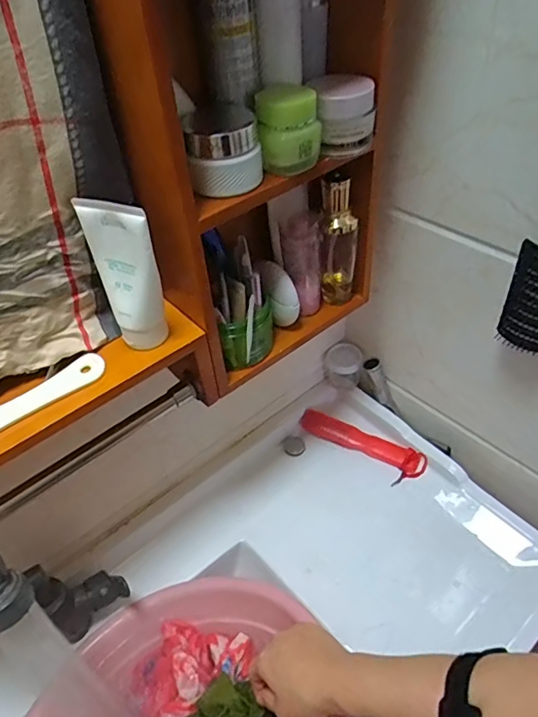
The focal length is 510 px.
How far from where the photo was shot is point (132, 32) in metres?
0.324

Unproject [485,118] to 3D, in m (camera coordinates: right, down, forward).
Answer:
(0.222, -0.246, 0.523)

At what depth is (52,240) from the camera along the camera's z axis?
418 millimetres

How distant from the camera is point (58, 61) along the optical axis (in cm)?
34.2

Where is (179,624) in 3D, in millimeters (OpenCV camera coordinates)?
(-119, 351, 675)

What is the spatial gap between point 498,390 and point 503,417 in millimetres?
47

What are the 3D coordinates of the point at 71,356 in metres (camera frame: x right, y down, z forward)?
(-0.179, -0.002, 0.463)

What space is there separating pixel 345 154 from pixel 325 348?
43.1 centimetres

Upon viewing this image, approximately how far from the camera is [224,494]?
2.628 ft

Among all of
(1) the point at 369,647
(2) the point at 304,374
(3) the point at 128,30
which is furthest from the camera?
(2) the point at 304,374

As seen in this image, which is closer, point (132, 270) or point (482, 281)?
point (132, 270)

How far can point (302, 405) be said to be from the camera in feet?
2.905

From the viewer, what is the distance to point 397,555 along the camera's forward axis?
2.423ft

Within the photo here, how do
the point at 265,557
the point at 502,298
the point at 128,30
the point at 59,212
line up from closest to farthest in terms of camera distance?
1. the point at 128,30
2. the point at 59,212
3. the point at 502,298
4. the point at 265,557

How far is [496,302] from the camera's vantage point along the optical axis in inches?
23.72

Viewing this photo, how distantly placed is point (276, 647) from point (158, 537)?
0.885 ft

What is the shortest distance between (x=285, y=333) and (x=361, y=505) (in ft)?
1.111

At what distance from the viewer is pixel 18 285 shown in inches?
16.22

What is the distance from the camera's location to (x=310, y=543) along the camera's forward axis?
2.485ft

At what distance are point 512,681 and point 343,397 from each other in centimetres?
57.3

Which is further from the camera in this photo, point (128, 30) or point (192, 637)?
point (192, 637)

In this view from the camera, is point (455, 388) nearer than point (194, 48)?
No

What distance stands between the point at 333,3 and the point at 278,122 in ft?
0.465
